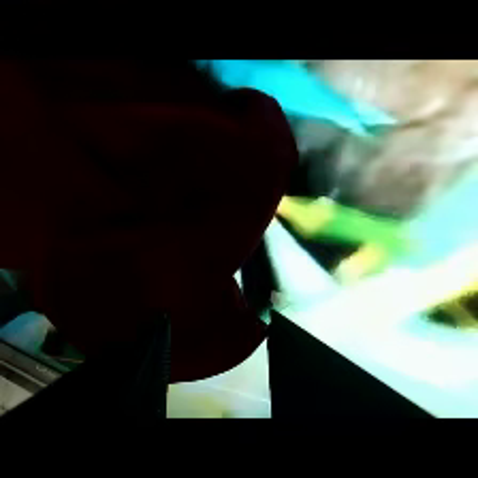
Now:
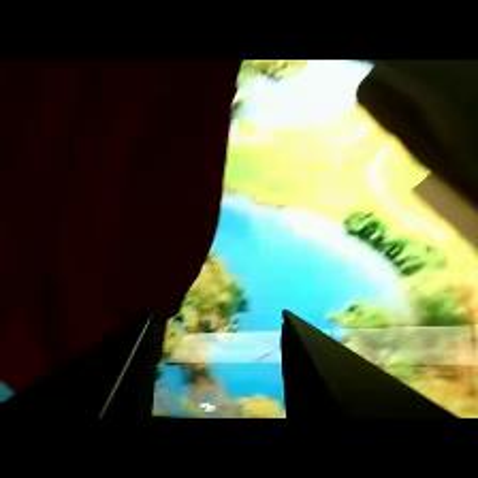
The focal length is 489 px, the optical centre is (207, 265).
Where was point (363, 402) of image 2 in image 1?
on the gripper
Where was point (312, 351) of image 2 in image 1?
on the gripper
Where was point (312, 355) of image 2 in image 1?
on the gripper
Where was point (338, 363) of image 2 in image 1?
on the gripper
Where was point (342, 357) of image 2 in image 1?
on the gripper
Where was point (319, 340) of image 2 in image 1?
on the gripper
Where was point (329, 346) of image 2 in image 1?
on the gripper
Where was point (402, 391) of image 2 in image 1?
on the gripper
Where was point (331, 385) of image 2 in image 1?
on the gripper
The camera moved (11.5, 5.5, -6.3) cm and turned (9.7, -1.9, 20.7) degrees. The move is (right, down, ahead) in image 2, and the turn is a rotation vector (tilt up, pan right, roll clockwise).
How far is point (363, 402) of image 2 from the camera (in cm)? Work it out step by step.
Same point in image 1: it moves with the camera, so can't triangulate
Depth by eye ≈ 13.6 cm
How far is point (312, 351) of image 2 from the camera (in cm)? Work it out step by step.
Same point in image 1: it moves with the camera, so can't triangulate
Depth by eye ≈ 16.9 cm
